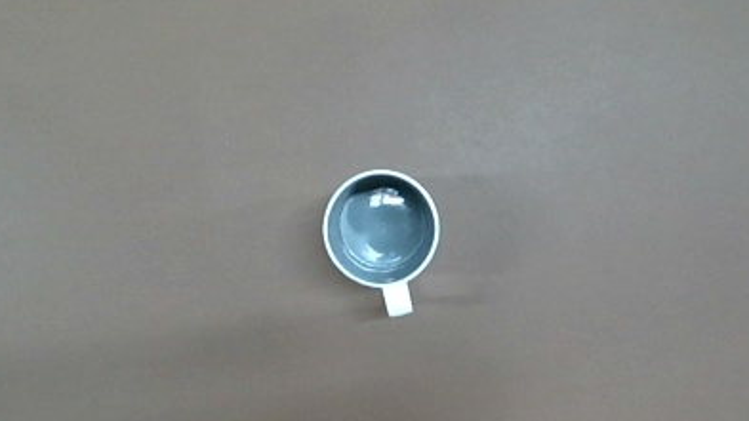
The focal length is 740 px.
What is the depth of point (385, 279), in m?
0.577
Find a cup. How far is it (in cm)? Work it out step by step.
Position in the image: (380, 220)
Opposite edges: (350, 276), (426, 193)
Size in the image = sqrt((426 - 350)**2 + (276 - 193)**2) = 113 px
True size ~ 8.6 cm
Depth = focal length * true size / size in the image = 740 * 8.6 / 113 = 56.3 cm
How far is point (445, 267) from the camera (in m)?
0.621
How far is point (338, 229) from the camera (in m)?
0.577
